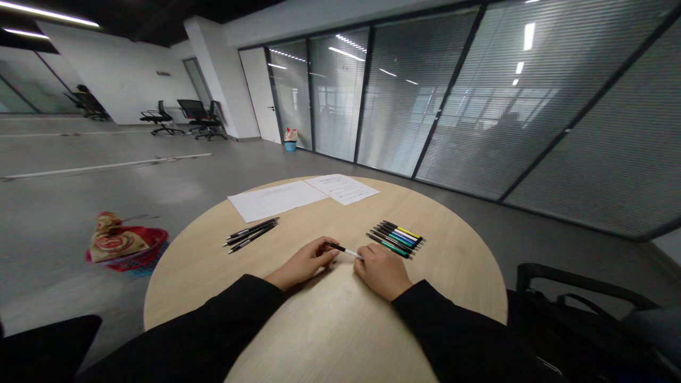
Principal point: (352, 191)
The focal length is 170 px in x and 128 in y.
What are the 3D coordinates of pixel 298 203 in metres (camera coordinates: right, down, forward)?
(-0.193, 0.055, 0.610)

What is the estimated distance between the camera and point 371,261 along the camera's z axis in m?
0.329

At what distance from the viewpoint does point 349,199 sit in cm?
67.5

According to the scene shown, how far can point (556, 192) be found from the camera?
1.979 meters

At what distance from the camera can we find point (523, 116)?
18.460 feet

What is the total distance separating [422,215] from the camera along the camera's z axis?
0.609 metres

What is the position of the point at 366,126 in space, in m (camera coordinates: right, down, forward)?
(0.229, -1.439, 2.791)

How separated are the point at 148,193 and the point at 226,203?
232.5 cm

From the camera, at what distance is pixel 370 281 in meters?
0.318

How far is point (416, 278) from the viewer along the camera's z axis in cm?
37.8

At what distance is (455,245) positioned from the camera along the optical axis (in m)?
0.488

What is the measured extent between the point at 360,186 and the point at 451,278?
1.750 feet

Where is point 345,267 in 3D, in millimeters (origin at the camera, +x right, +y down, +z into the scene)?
(-16, 230, 392)

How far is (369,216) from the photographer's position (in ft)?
1.899
